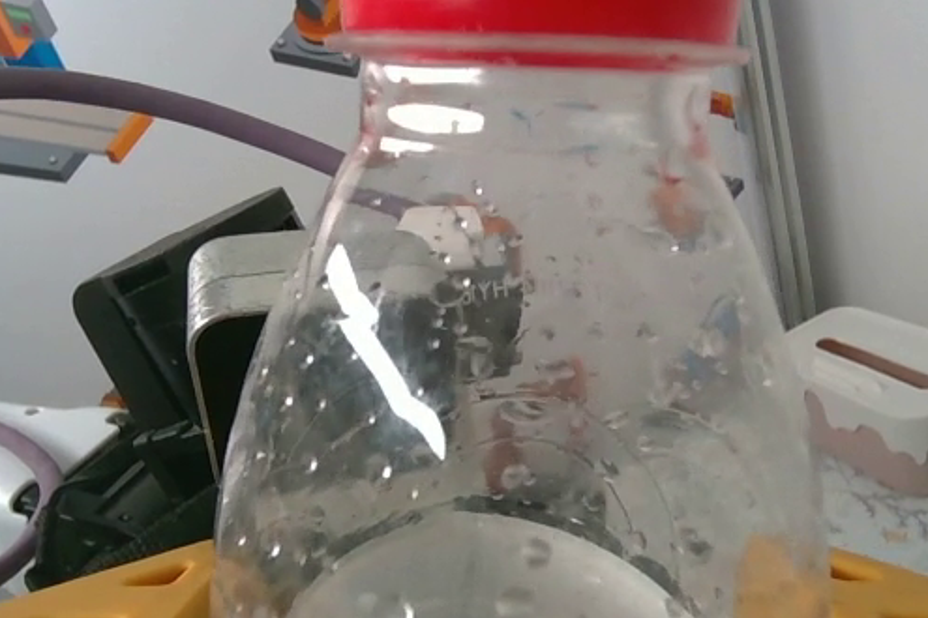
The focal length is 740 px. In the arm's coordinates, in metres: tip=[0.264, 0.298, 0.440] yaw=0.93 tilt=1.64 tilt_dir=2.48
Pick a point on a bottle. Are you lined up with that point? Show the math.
Bottle: pixel (512, 476)
Where the gripper would land, going straight down: (499, 574)
Error right in the image ~ 0.008 m
Error up in the image ~ -0.016 m (as if seen from straight overhead; perspective puts the point's pixel above the landing spot)
Image right, in the arm's axes = (cos(yaw), sin(yaw)) = (cos(0.93), sin(0.93)) = (0.598, 0.802)
Image up, in the arm's axes = (-sin(yaw), cos(yaw)) = (-0.802, 0.598)
Move = error right * image right + error up * image up = 0.008 * (0.598, 0.802) + (-0.016) * (-0.802, 0.598) = (0.018, -0.003) m
New position = tip + move = (0.264, 0.298) + (0.018, -0.003) = (0.282, 0.295) m
Length of the move = sqrt(0.018**2 + (-0.003)**2) = 0.018 m
Lined up (within 0.02 m)? 0.018 < 0.02, so yes
